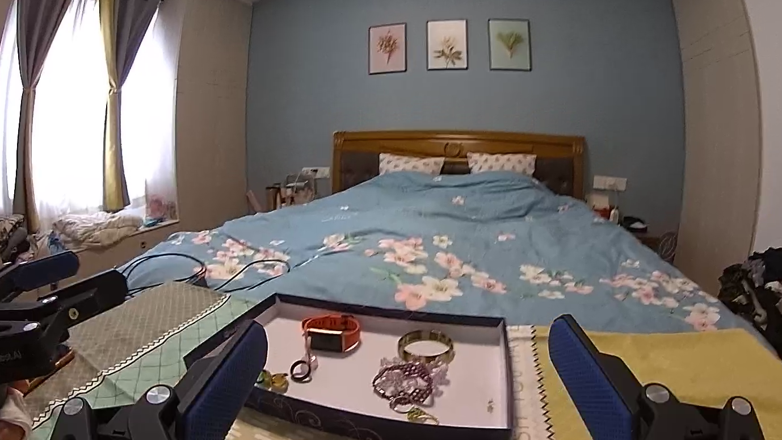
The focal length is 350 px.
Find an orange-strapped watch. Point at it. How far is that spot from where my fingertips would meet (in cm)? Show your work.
Where the fingertips would meet: at (408, 322), depth ≈ 12.9 cm
Orange-strapped watch: at (333, 333), depth ≈ 35.4 cm
Forward = object depth - fingertip depth = 35.4 - 12.9 = 22.5 cm
Right of the fingertips ≈ -7.8 cm
Down from the fingertips ≈ 7.8 cm
Distance = √(forward² + right² + down²) = √(22.5² + (-7.8)² + 7.8²) = 25.1 cm
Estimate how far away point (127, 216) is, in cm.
180.2
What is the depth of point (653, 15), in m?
1.753
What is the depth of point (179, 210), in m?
2.177
